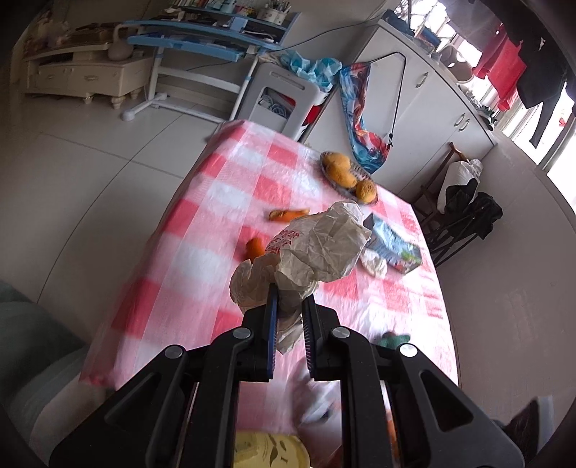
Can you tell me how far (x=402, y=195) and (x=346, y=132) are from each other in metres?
0.668

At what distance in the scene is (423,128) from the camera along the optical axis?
1.052 meters

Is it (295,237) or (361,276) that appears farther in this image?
(361,276)

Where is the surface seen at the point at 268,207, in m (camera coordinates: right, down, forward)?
(-0.025, -0.035, 0.295)

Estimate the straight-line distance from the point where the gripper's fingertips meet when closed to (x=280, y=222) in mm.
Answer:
164

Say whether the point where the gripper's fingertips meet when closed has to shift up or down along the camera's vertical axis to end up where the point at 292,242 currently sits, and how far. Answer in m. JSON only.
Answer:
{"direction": "up", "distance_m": 0.030}

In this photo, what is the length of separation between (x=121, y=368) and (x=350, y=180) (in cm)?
43.3

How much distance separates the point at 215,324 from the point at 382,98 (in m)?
1.268

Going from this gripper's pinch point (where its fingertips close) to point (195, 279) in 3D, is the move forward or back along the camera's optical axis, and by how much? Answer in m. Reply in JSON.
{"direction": "forward", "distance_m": 0.060}

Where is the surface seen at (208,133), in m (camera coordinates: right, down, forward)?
(-0.429, -0.554, 1.078)

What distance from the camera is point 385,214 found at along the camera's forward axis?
0.441 metres

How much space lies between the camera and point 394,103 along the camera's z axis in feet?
3.167

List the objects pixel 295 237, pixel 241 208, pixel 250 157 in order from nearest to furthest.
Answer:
pixel 295 237, pixel 241 208, pixel 250 157

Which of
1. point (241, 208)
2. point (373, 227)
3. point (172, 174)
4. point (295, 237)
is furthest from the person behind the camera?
point (172, 174)

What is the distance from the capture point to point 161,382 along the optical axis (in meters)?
0.048

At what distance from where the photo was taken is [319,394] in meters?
0.170

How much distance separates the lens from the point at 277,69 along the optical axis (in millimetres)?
871

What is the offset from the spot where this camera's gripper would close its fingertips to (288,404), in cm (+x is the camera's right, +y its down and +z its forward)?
(0.2, 11.6, 2.3)

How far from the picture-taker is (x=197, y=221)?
227 mm

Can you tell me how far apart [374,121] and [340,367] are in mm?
1302

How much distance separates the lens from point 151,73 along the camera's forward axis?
2.844 feet

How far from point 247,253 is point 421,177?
153.7cm

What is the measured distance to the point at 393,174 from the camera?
133.2 cm

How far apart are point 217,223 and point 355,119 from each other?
108.0cm

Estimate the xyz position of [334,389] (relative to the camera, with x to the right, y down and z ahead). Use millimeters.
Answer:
(48, 157, 178)

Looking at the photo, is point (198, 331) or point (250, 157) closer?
point (198, 331)

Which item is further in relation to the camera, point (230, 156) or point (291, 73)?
point (291, 73)
